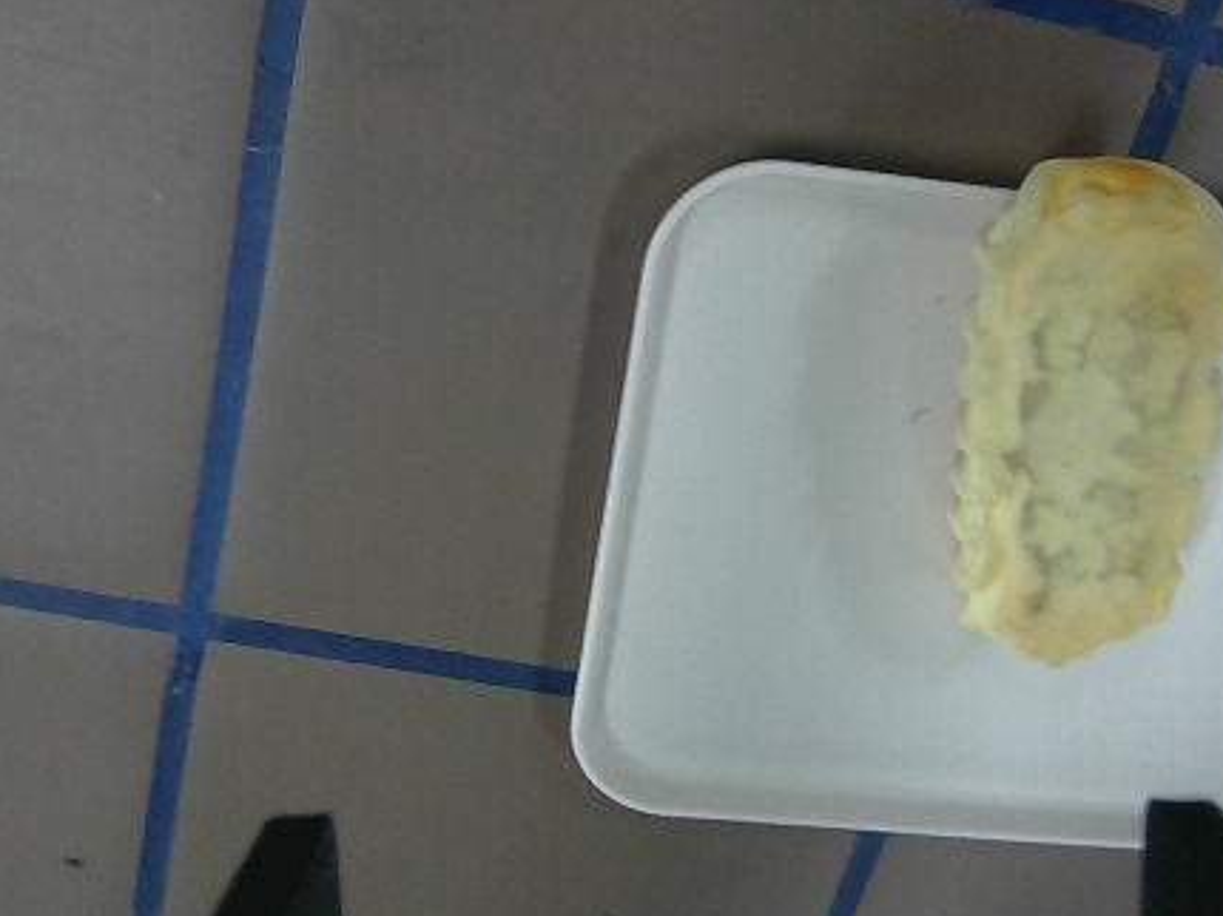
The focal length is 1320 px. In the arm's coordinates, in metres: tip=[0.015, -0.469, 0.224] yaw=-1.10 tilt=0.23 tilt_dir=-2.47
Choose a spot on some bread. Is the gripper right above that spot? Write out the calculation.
Bread: at (1113, 260)
Where the gripper would land: (638, 306)
Error right in the image: about 0.115 m
Error up in the image: about 0.021 m
Image right, in the arm's axes = (cos(yaw), sin(yaw)) = (cos(-1.10), sin(-1.10)) = (0.454, -0.891)
Image up, in the arm's axes = (-sin(yaw), cos(yaw)) = (0.891, 0.454)
Move = error right * image right + error up * image up = 0.115 * (0.454, -0.891) + 0.021 * (0.891, 0.454) = (0.071, -0.093) m
Target = tip + move = (0.015, -0.469) + (0.071, -0.093) = (0.086, -0.562) m
Length of the move = sqrt(0.071^2 + (-0.093)^2) = 0.117 m
Lined up (within 0.02 m)? 0.117 >= 0.02, so no
